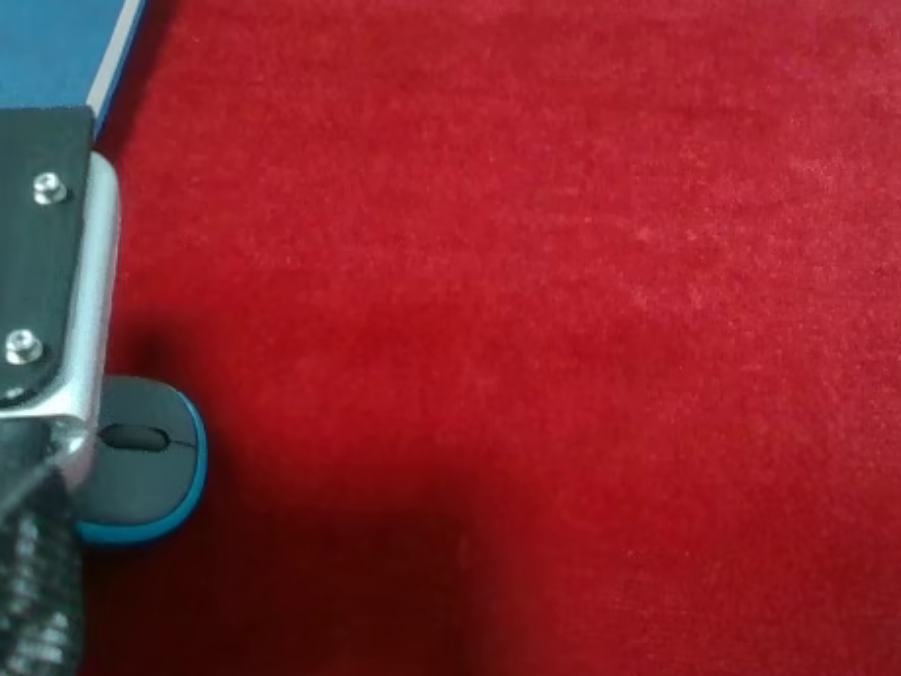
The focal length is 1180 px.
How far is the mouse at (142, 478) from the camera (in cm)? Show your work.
True size: about 5.0 cm
Opposite edges: (127, 543), (166, 385)
Apparent size = sqrt((166 - 127)^2 + (543 - 385)^2) = 163 px
Depth = focal length * true size / apparent size = 1180 * 5.0 / 163 = 36.2 cm
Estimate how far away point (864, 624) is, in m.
0.347
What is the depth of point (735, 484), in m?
0.377
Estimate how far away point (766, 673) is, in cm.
34.0
